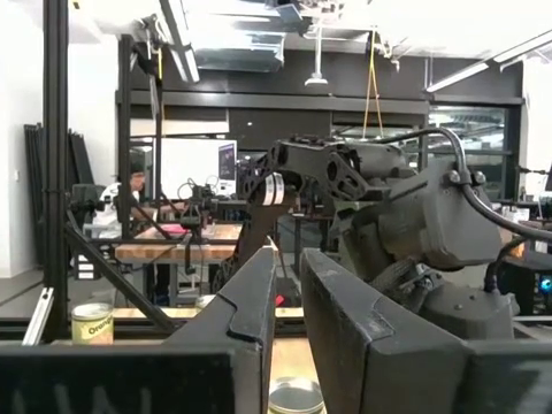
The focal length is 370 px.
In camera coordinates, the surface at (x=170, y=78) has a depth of 468.0 centimeters.
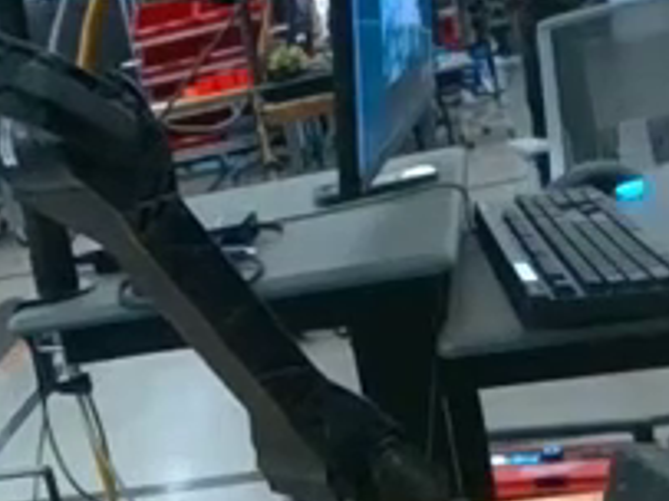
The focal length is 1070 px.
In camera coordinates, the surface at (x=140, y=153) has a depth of 50.0 centimeters.
